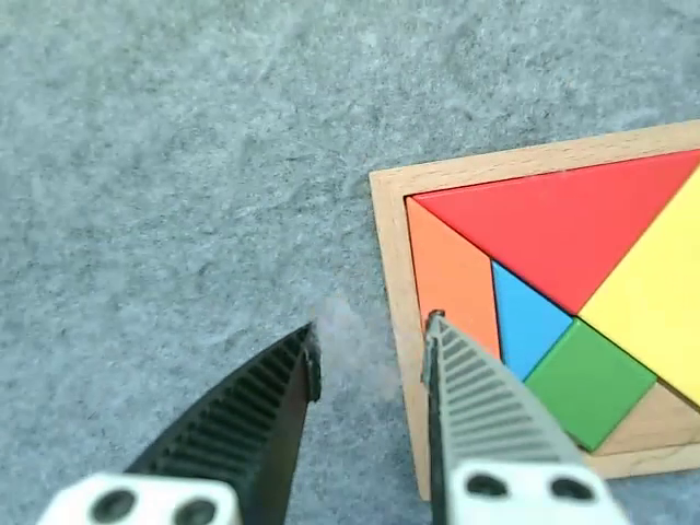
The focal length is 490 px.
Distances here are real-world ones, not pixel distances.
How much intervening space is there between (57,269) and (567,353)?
181 mm

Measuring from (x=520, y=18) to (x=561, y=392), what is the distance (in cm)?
12.6

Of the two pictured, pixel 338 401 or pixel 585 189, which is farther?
pixel 338 401

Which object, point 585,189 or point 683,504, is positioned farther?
point 683,504

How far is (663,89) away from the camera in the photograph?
164mm

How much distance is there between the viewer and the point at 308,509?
18.8 cm

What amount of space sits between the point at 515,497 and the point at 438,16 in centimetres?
14.6

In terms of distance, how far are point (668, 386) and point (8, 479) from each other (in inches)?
9.65

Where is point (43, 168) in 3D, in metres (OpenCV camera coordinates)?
(-0.107, -0.033, 0.173)

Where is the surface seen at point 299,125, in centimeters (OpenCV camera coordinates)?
(-1.8, -4.7, 16.9)

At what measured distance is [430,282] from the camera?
0.17m

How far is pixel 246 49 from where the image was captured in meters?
0.17

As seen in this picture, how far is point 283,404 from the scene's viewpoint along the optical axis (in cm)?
10.4

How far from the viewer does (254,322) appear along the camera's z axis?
179 millimetres

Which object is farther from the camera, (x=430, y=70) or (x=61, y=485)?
(x=61, y=485)

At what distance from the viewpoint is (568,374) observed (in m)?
0.17

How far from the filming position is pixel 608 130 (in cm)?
16.7

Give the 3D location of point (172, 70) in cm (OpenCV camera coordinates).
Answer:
(-6.0, -6.5, 16.7)

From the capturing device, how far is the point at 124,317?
18.0 centimetres

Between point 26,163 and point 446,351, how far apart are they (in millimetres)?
157

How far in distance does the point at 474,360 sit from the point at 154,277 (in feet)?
0.39
